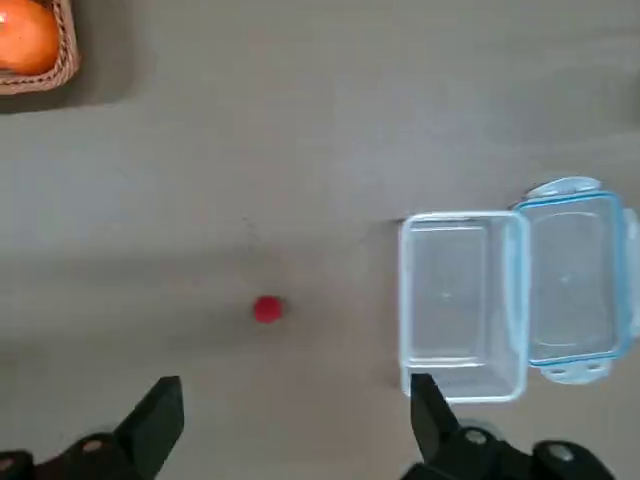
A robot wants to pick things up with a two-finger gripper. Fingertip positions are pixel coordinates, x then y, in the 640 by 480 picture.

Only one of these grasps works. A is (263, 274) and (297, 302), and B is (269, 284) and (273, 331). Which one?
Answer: B

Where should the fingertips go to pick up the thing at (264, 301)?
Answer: [[249, 297], [287, 319]]

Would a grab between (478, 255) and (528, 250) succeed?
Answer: No

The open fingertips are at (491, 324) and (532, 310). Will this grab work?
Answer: Yes

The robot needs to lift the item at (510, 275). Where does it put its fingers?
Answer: [[487, 297], [534, 295]]

